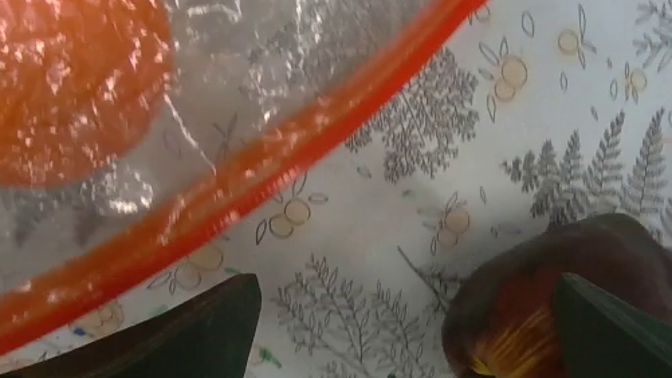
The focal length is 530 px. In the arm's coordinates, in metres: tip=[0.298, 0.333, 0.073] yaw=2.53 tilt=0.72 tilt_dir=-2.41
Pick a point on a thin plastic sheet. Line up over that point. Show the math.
Thin plastic sheet: pixel (89, 203)
Where the gripper would land: (379, 244)
Error right in the image ~ -0.100 m
Error up in the image ~ 0.019 m
Image right, in the arm's axes = (cos(yaw), sin(yaw)) = (cos(2.53), sin(2.53)) = (-0.819, 0.574)
Image up, in the arm's axes = (-sin(yaw), cos(yaw)) = (-0.574, -0.819)
Move = error right * image right + error up * image up = -0.100 * (-0.819, 0.574) + 0.019 * (-0.574, -0.819) = (0.071, -0.073) m
New position = tip + move = (0.298, 0.333) + (0.071, -0.073) = (0.369, 0.260) m
Distance to move = sqrt(0.071**2 + (-0.073)**2) = 0.102 m
Lined up already (within 0.02 m)? 0.102 >= 0.02, so no
